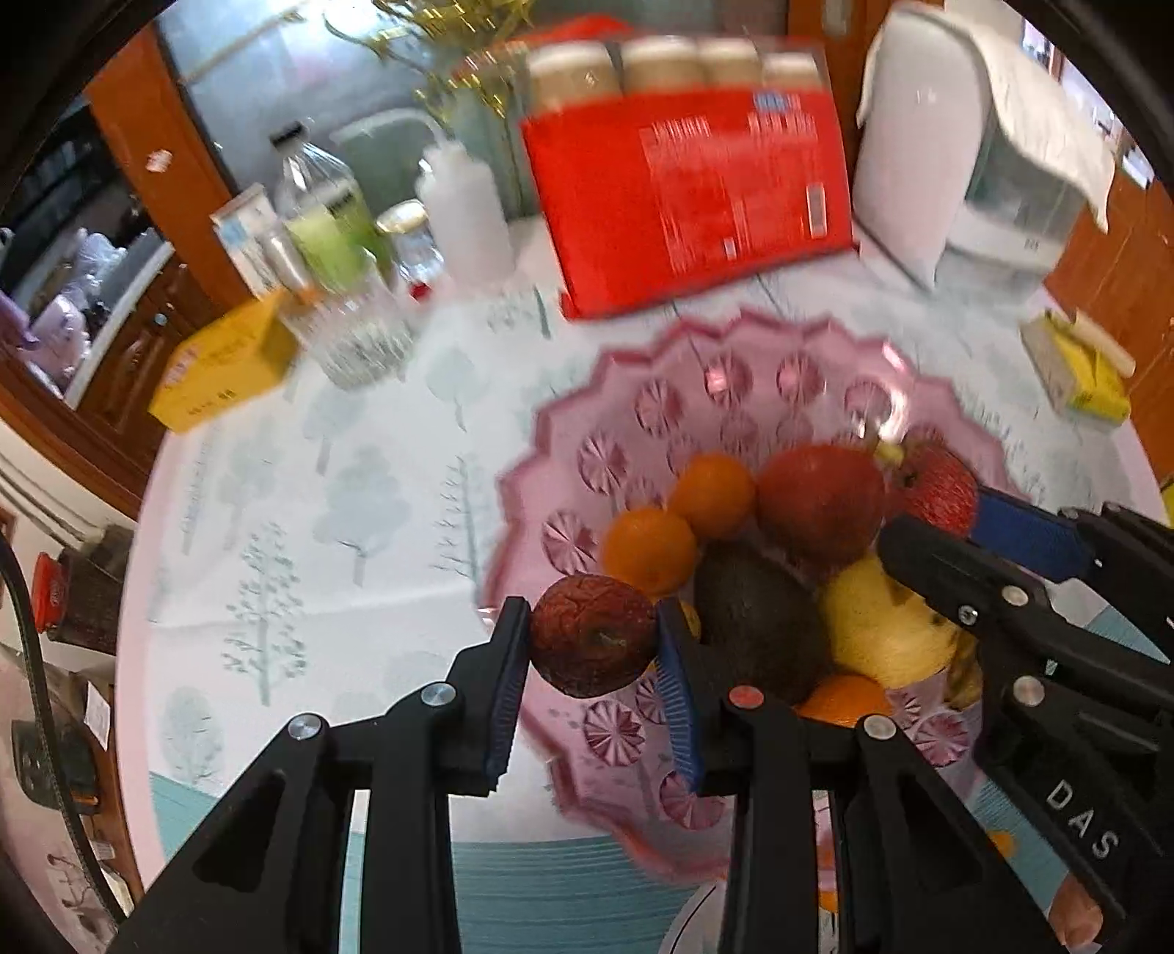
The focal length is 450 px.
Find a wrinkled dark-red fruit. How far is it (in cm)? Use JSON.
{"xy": [593, 635], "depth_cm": 10.2}
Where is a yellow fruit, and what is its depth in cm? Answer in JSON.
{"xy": [877, 624], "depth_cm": 15.2}
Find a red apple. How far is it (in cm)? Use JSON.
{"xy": [820, 500], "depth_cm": 17.8}
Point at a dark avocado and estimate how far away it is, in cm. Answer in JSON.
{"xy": [756, 624], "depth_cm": 16.4}
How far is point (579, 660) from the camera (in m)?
0.101
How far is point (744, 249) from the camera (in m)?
0.287
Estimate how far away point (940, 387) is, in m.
0.189
